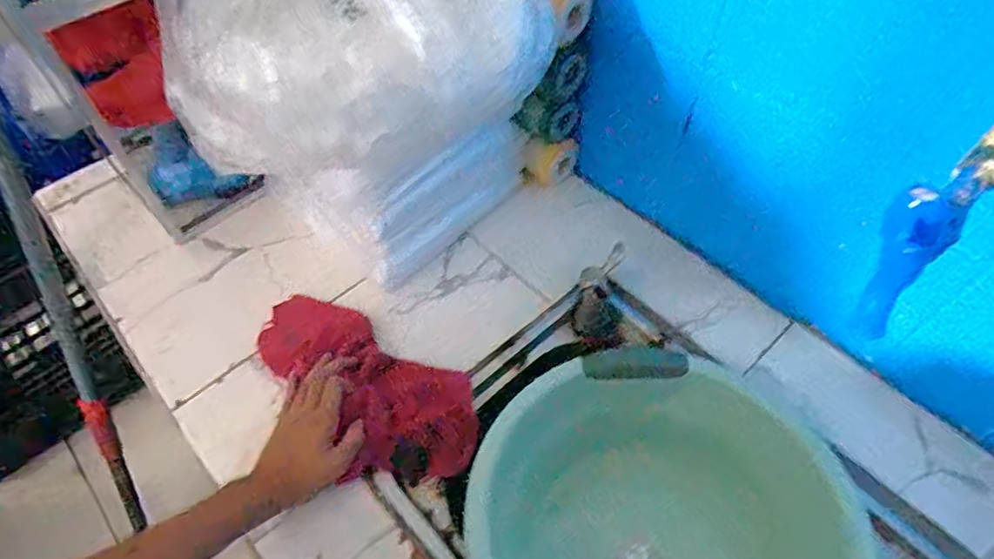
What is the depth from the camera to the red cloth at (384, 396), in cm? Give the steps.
Edge pixels: (256, 338), (470, 461)
Physical size across the view ~ 26.7 cm
Size in pixels = sqrt((470 - 256)**2 + (461 - 338)**2) = 247 px
Focal length ~ 580 px
Distance from the camera = focal length * physical size / size in pixels = 580 * 26.7 / 247 = 62.7 cm
